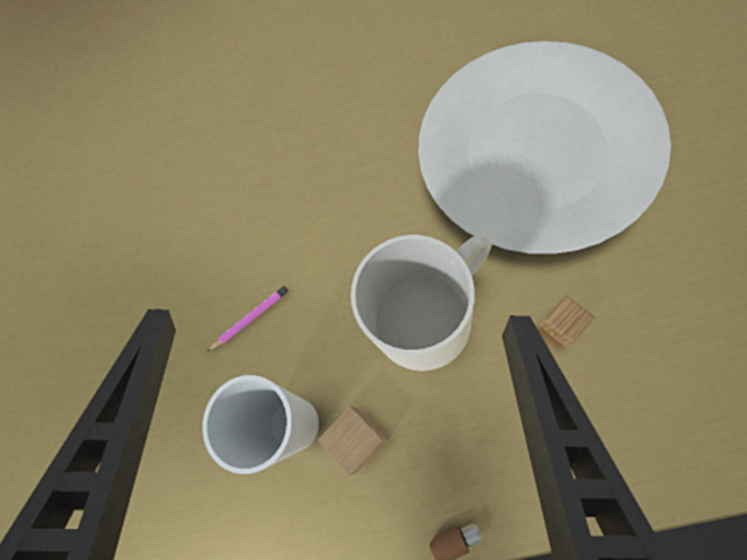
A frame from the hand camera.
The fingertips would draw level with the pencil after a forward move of 23.6 centimeters.
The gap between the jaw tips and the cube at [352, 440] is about 32.8 centimeters.
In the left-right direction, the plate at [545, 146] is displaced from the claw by 18.8 centimeters to the right.
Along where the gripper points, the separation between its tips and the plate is 35.1 centimeters.
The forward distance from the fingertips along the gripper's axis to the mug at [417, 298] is 23.4 centimeters.
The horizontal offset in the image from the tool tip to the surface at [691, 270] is 29.2 centimeters to the right.
